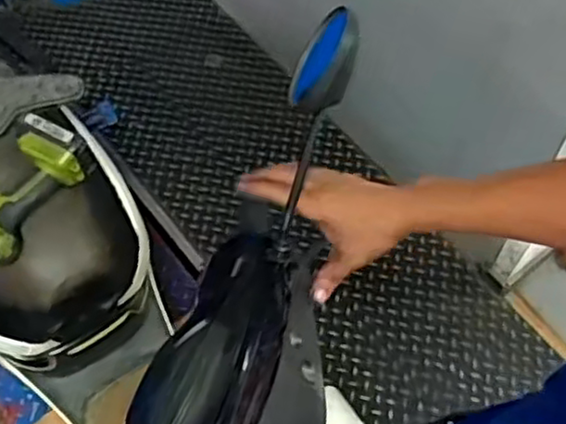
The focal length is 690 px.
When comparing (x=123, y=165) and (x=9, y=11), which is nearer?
(x=123, y=165)

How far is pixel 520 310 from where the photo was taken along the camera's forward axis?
69.53 inches

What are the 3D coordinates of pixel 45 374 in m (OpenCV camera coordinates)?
(-0.425, 0.291, 1.217)

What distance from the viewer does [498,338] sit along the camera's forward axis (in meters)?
1.74

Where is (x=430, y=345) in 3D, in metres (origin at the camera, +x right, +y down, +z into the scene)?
(0.370, 0.337, 1.724)

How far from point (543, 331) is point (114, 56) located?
5.050 ft

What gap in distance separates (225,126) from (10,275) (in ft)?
4.01

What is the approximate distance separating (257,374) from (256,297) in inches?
3.85

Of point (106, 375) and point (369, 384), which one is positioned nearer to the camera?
point (106, 375)

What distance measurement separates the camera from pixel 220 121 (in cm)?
213.6

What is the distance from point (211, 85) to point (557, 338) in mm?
1250

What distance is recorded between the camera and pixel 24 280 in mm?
969

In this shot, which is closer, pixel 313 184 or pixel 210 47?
pixel 313 184

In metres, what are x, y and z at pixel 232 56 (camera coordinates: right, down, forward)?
(-0.163, -0.495, 2.265)

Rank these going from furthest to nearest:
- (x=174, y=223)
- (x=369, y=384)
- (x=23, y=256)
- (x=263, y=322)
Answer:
(x=174, y=223) → (x=369, y=384) → (x=23, y=256) → (x=263, y=322)

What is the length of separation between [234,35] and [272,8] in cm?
21.1

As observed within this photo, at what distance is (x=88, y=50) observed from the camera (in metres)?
2.29

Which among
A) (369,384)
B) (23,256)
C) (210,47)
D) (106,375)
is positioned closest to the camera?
(23,256)

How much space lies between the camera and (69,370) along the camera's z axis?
122.7 cm

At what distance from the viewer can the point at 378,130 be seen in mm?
1918

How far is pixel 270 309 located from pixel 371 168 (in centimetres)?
140.5

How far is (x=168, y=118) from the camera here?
2143 millimetres

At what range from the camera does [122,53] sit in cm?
228.4
